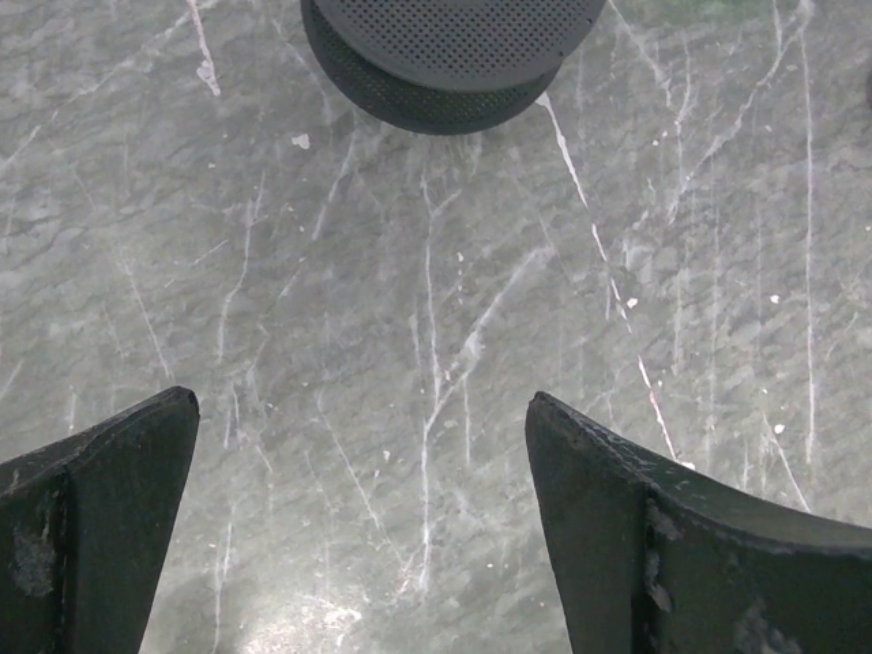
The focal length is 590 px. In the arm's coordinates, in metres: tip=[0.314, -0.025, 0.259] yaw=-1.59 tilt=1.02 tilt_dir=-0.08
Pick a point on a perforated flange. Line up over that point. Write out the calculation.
Perforated flange: at (425, 109)
Going straight down, the gripper lands at: (339, 405)
Gap right in the image ~ 0.052 m
Gap up in the image ~ 0.196 m
Image right, in the arm's axes = (cos(yaw), sin(yaw)) = (cos(-1.59), sin(-1.59)) = (-0.019, -1.000)
Image up, in the arm's axes = (-sin(yaw), cos(yaw)) = (1.000, -0.019)
Move = gap right * image right + gap up * image up = 0.052 * (-0.019, -1.000) + 0.196 * (1.000, -0.019) = (0.195, -0.056) m
Target = tip + move = (0.314, -0.025) + (0.195, -0.056) = (0.509, -0.081) m
Length of the move = sqrt(0.195**2 + (-0.056)**2) = 0.203 m
Lined up already (within 0.02 m)? 0.203 >= 0.02, so no
